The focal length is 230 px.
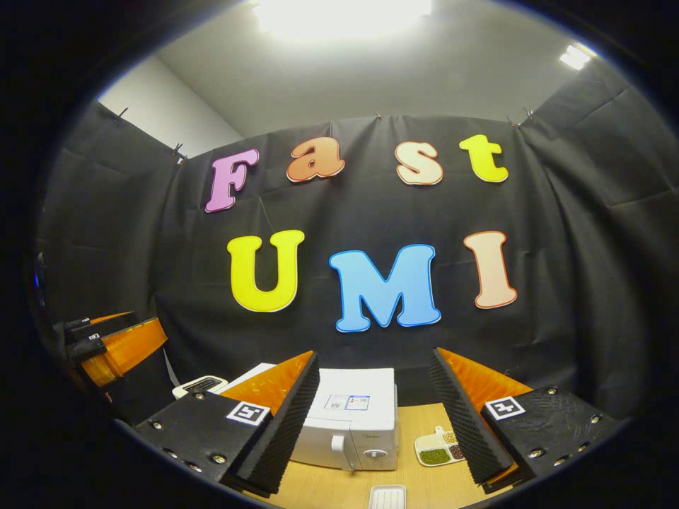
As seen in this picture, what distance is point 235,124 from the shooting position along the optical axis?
1933 millimetres

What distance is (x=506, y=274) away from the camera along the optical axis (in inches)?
25.10

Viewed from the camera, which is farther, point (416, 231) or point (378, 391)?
point (416, 231)

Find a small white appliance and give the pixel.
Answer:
(201,385)

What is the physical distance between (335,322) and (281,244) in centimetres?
35.8

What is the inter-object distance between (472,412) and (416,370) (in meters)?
0.72

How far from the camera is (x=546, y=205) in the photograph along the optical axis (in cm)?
60.9

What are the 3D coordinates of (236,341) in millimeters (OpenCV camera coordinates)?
(-402, 367, 739)

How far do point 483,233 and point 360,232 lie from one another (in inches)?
17.53

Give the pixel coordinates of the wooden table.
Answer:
(413, 481)

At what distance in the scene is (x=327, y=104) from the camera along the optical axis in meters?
1.75

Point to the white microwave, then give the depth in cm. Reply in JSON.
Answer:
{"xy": [353, 424], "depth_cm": 30.4}

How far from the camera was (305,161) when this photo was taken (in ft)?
2.79

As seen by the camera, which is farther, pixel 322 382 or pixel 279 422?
pixel 322 382

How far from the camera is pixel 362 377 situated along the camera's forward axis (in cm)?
53.5

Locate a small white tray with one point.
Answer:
[387, 498]

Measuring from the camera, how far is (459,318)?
2.135 feet

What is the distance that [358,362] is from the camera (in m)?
0.69

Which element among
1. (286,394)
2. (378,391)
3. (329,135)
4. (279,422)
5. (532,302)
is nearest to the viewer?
(279,422)

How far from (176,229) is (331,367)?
37.77 inches

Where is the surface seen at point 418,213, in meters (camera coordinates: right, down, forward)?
(0.273, -0.167, 0.748)
